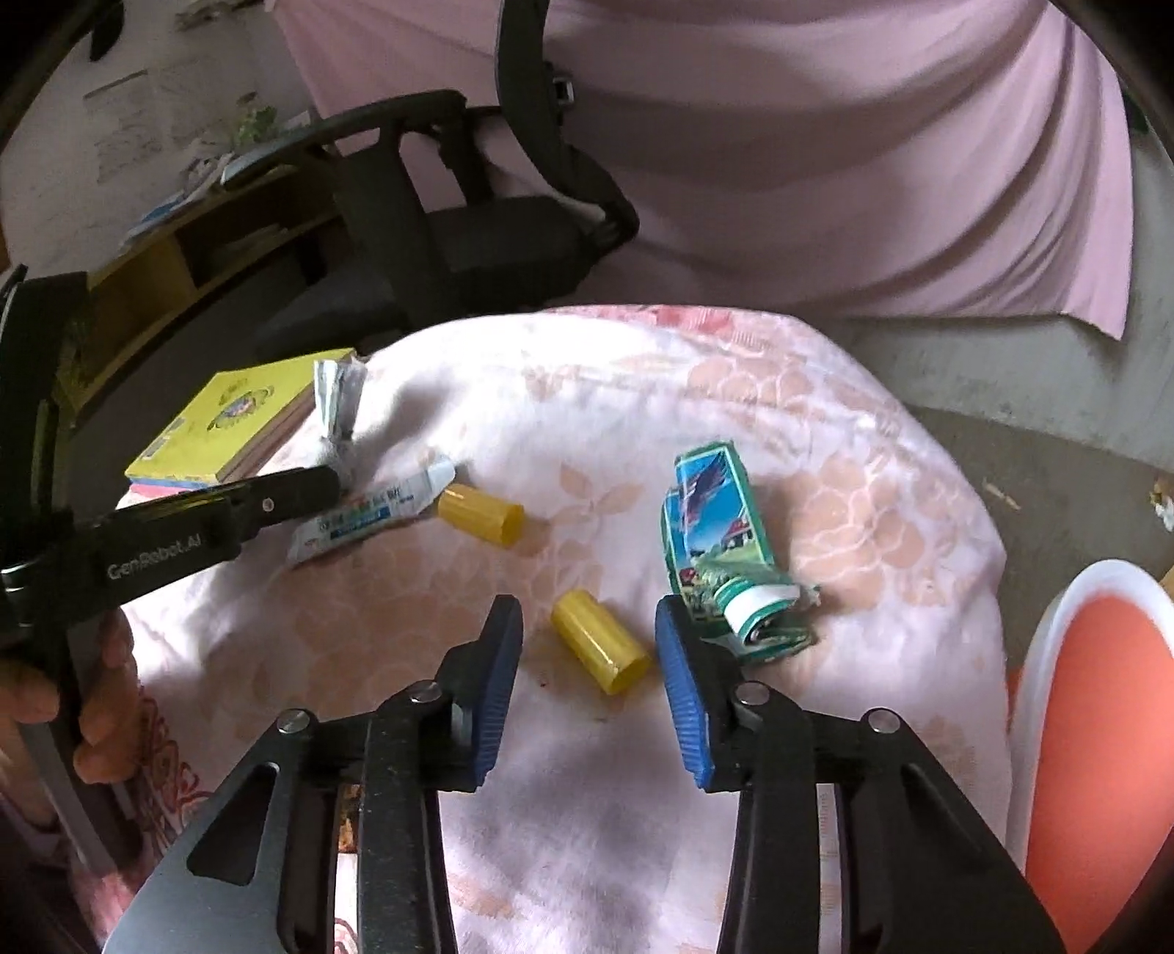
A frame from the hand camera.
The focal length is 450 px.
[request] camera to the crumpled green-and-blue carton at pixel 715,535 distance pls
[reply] It's about 12.8 centimetres away.
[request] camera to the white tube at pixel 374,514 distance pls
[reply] It's about 16.5 centimetres away.
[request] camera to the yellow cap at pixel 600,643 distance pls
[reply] It's about 11.3 centimetres away.
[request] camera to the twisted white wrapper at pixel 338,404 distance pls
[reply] It's about 18.4 centimetres away.
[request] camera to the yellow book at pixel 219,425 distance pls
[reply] It's about 23.6 centimetres away.
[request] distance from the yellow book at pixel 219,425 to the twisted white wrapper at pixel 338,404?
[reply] roughly 14.7 centimetres
